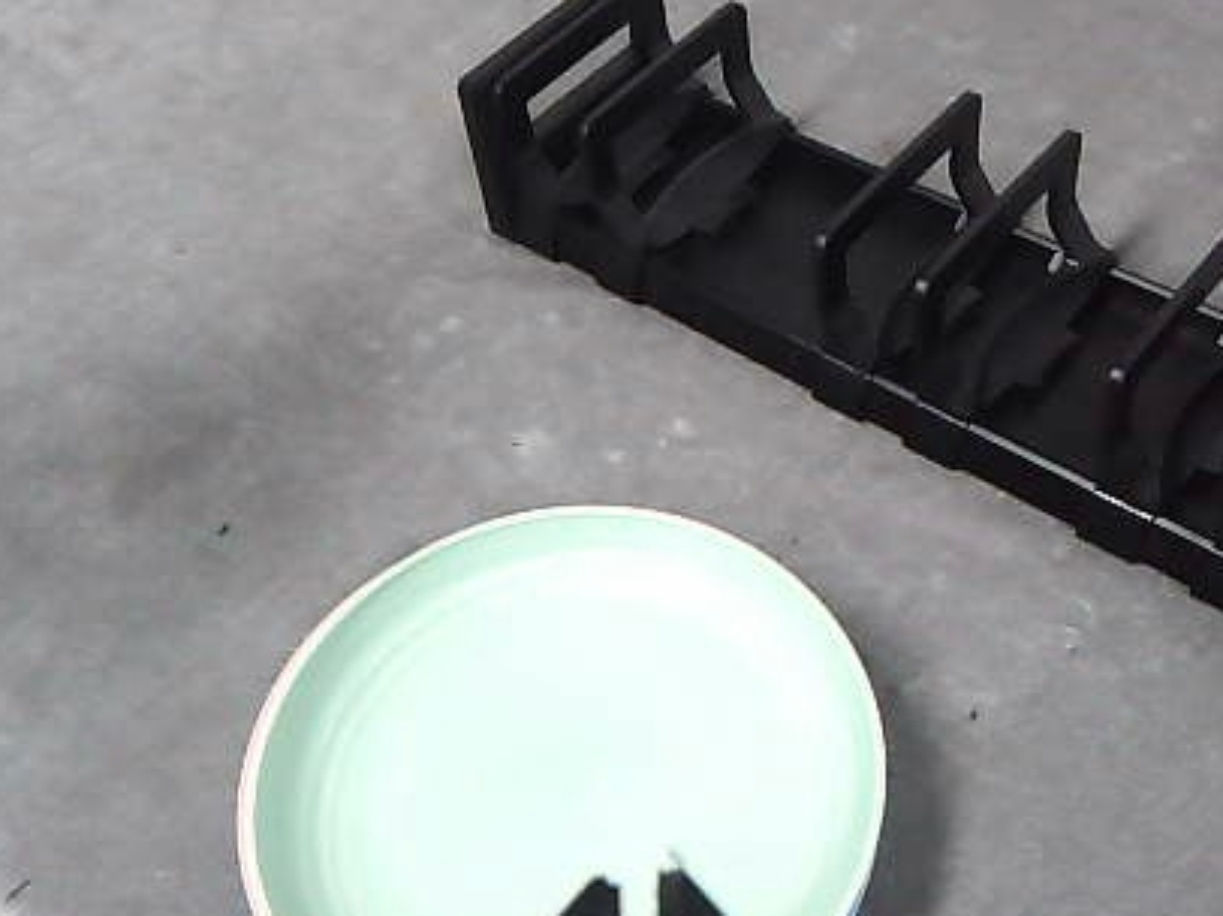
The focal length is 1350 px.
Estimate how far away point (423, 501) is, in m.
0.545
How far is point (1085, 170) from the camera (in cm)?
61.3
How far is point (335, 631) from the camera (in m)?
0.464
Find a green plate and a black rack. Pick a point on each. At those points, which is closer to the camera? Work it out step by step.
Green plate: pixel (570, 697), depth: about 47.3 cm
Black rack: pixel (772, 266), depth: about 58.6 cm
Depths: 47.3 < 58.6
Closer to the camera: green plate
